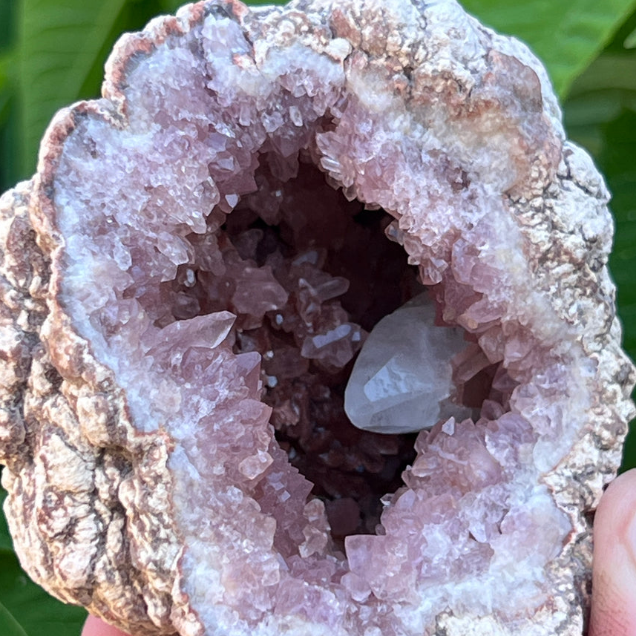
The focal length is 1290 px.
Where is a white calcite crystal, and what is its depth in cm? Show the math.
Location: (406, 372)
Edge pixels: (378, 431), (435, 303)
Apparent size = √((435 − 378)² + (431 − 303)²) = 140 px
Actual size ≈ 1.7 cm
Distance = focal length × actual size / apparent size = 1290 × 1.7 / 140 = 15.7 cm
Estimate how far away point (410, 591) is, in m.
0.138
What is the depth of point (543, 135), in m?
0.143
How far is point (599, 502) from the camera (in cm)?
14.2
